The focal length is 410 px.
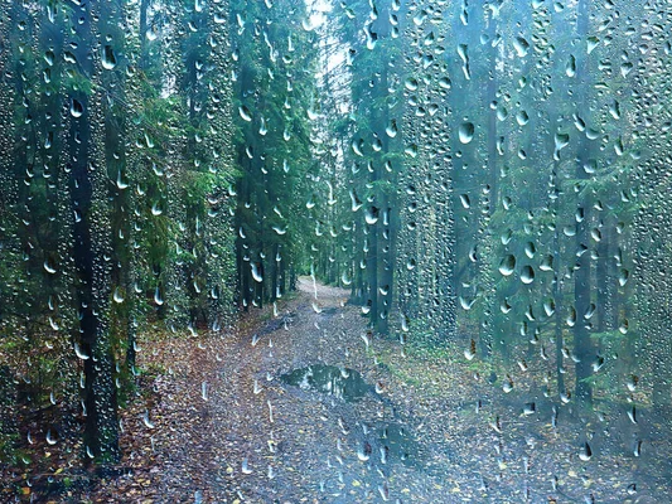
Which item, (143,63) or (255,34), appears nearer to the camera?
(143,63)

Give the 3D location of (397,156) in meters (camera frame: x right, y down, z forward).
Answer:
(0.91, -1.40, 6.07)

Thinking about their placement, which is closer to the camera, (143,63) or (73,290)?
(73,290)

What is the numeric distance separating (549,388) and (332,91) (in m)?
4.97

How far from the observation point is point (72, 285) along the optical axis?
258 cm

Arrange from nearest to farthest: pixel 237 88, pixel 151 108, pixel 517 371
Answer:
1. pixel 151 108
2. pixel 517 371
3. pixel 237 88

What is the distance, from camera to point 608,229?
10.8ft

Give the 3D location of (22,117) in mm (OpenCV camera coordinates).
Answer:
(-1791, -765, 2339)

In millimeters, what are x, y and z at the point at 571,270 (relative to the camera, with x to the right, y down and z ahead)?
(2029, 157, 3571)

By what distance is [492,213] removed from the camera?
4686 mm

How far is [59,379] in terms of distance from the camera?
256 centimetres

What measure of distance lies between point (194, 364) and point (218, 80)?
3.06 m

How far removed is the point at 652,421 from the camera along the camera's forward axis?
3227 mm

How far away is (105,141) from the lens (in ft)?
9.12

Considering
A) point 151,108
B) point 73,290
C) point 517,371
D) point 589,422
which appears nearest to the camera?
point 73,290

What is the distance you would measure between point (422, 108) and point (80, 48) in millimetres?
2969

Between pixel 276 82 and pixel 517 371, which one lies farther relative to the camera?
pixel 276 82

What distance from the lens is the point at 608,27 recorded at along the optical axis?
2879mm

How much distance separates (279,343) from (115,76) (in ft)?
15.4

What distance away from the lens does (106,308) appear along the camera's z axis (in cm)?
273

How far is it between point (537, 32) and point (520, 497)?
3.46 meters

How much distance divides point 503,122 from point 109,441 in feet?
15.8

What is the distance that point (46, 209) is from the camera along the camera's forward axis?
2.50 m
